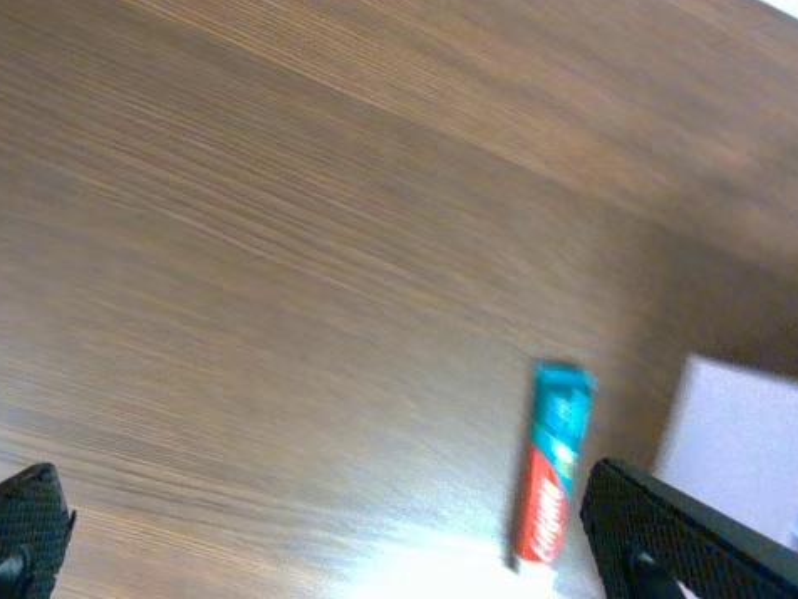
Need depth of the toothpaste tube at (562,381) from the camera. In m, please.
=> 0.342 meters
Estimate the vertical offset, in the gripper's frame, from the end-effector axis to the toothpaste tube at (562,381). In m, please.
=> down: 0.125 meters
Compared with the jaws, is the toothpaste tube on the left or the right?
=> right
